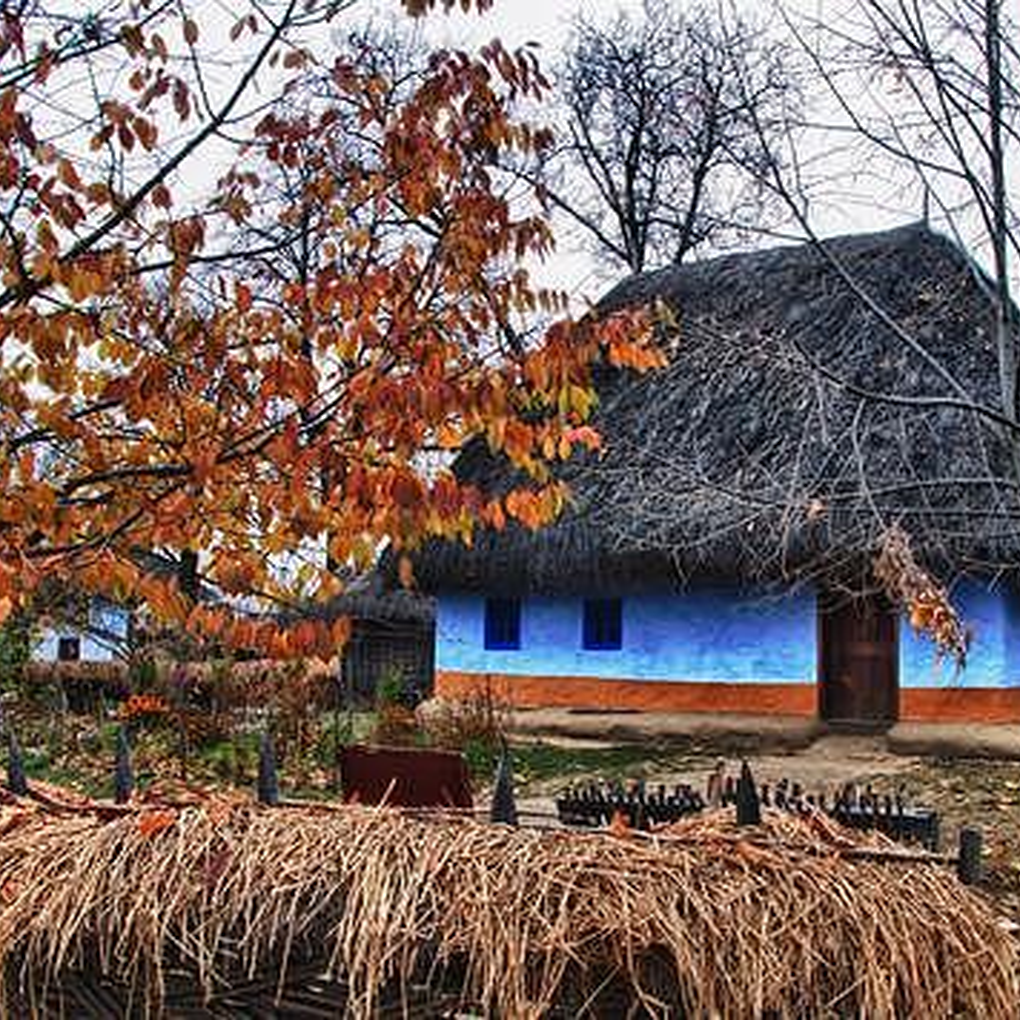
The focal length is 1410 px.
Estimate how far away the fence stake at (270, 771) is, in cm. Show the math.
Edge pixels: (269, 728), (269, 805)
Physical size ≈ 23.5 cm
Size in the image = 805 − 728 = 77 px
Distance = focal length × physical size / size in the image = 1410 × 23.5 / 77 = 430.3 cm
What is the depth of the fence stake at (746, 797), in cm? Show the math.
Edge pixels: (744, 760), (748, 826)
Physical size ≈ 16.7 cm
Size in the image = √((748 − 744)² + (826 − 760)²) = 66 px
Distance = focal length × physical size / size in the image = 1410 × 16.7 / 66 = 356.8 cm
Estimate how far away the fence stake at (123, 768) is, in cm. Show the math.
Edge pixels: (124, 723), (124, 803)
Physical size ≈ 24.8 cm
Size in the image = 803 − 723 = 80 px
Distance = focal length × physical size / size in the image = 1410 × 24.8 / 80 = 437.1 cm
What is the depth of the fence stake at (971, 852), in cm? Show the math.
Edge pixels: (971, 826), (968, 884)
Physical size ≈ 13.5 cm
Size in the image = √((971 − 968)² + (884 − 826)²) = 58 px
Distance = focal length × physical size / size in the image = 1410 × 13.5 / 58 = 328.2 cm
